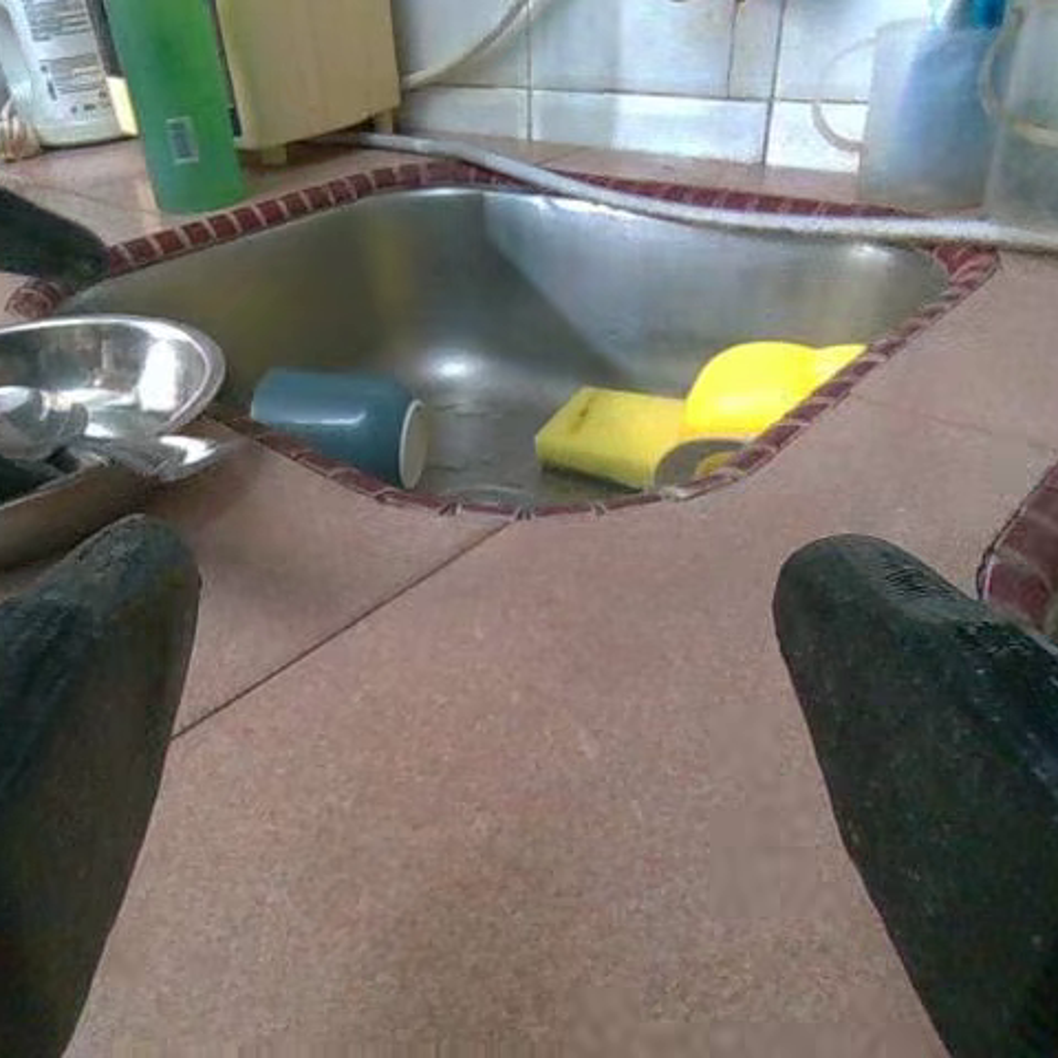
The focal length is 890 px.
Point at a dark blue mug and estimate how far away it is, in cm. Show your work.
Location: (362, 419)
Endpoints: (266, 377), (426, 445)
Size in the image = √((426 - 266)² + (445 - 377)²) = 174 px
Physical size ≈ 10.1 cm
Depth = focal length × physical size / size in the image = 890 × 10.1 / 174 = 51.7 cm
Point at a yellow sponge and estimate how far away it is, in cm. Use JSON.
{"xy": [611, 435], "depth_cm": 51.7}
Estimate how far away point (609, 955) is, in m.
0.137
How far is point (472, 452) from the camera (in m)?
0.574
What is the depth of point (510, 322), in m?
0.608
